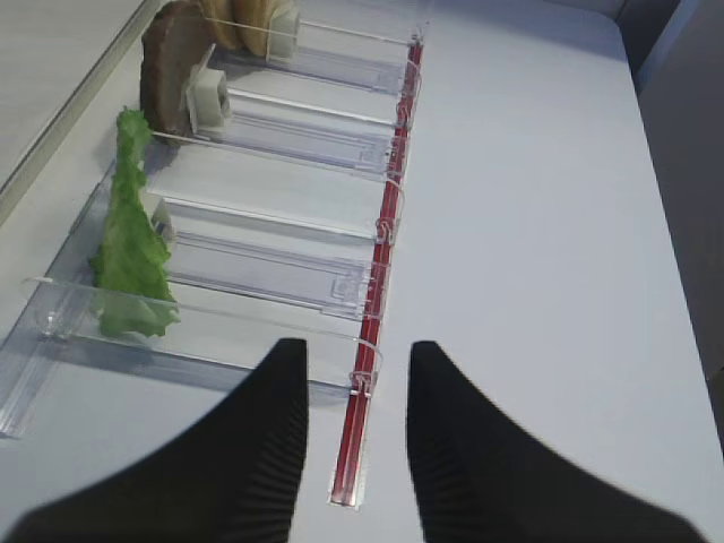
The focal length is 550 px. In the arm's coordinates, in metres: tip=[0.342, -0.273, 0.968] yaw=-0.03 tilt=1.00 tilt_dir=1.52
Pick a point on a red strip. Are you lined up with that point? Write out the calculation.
Red strip: at (358, 406)
Where the gripper would land, going straight down: (349, 520)
Gap right in the picture ~ 0.004 m
Gap up in the picture ~ 0.055 m
Picture right, in the arm's axes = (cos(yaw), sin(yaw)) = (cos(-0.03), sin(-0.03)) = (1.000, -0.030)
Picture up, in the arm's axes = (-sin(yaw), cos(yaw)) = (0.030, 1.000)
Move = gap right * picture right + gap up * picture up = 0.004 * (1.000, -0.030) + 0.055 * (0.030, 1.000) = (0.006, 0.055) m
Goal = tip + move = (0.342, -0.273) + (0.006, 0.055) = (0.348, -0.218) m
Distance to move = sqrt(0.006**2 + 0.055**2) = 0.055 m
Lined up (within 0.02 m)? 0.055 >= 0.02, so no
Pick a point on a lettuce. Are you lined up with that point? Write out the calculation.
Lettuce: at (131, 257)
Where the gripper would land, going straight down: (349, 520)
Gap right in the picture ~ -0.104 m
Gap up in the picture ~ 0.099 m
Picture right, in the arm's axes = (cos(yaw), sin(yaw)) = (cos(-0.03), sin(-0.03)) = (1.000, -0.030)
Picture up, in the arm's axes = (-sin(yaw), cos(yaw)) = (0.030, 1.000)
Move = gap right * picture right + gap up * picture up = -0.104 * (1.000, -0.030) + 0.099 * (0.030, 1.000) = (-0.101, 0.102) m
Goal = tip + move = (0.342, -0.273) + (-0.101, 0.102) = (0.241, -0.171) m
Distance to move = sqrt((-0.101)**2 + 0.102**2) = 0.144 m
Lined up (within 0.02 m)? 0.144 >= 0.02, so no
